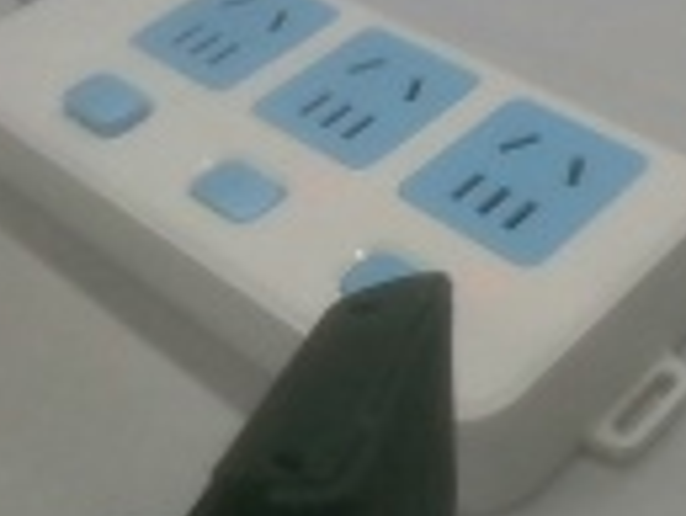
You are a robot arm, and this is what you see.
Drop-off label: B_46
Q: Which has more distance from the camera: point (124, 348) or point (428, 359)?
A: point (124, 348)
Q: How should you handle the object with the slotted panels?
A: Hold it by its outer casing and keep your fingertips out of the slots.
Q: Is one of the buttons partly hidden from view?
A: Yes, one is.
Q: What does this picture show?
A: A white power strip with blue socket panels and blue buttons lies on a pale surface, with a dark gripper finger in front of it.
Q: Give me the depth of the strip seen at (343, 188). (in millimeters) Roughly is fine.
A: 217
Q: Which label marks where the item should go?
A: The item should go to B_46.
